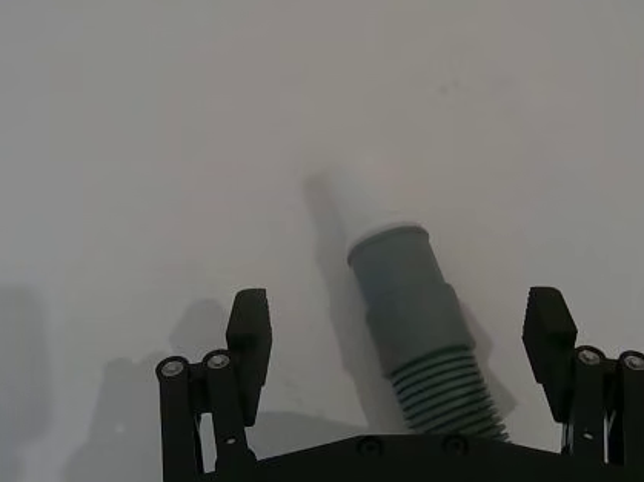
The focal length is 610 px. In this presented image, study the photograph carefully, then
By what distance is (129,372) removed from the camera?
18.9cm

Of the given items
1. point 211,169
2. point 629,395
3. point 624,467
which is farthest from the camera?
point 211,169

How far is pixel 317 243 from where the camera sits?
20.9 centimetres

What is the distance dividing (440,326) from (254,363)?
0.054 m

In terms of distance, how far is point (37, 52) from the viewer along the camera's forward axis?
0.782 feet

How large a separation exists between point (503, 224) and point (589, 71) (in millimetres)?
89

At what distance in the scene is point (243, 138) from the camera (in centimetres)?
22.5

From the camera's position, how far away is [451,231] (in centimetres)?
21.4

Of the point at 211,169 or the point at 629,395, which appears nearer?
the point at 629,395

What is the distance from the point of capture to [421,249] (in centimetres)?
19.0

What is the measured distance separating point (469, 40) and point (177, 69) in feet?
0.392

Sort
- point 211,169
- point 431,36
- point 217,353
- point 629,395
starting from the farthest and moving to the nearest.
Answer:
1. point 431,36
2. point 211,169
3. point 217,353
4. point 629,395

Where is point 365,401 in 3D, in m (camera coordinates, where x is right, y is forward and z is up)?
(0.014, 0.190, -0.051)

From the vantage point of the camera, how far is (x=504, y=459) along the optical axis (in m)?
0.112

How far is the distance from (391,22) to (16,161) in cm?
15.3

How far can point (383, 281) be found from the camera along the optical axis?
0.605 feet

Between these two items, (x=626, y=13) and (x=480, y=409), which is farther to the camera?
(x=626, y=13)

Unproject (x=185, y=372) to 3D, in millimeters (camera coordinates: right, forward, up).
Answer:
(-33, 151, -32)

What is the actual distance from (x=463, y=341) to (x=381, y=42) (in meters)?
0.135

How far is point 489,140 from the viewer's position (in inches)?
9.08

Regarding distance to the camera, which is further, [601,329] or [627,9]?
[627,9]

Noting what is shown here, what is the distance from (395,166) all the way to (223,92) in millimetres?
71

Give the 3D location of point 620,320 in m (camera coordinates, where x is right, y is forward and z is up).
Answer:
(0.105, 0.204, -0.028)
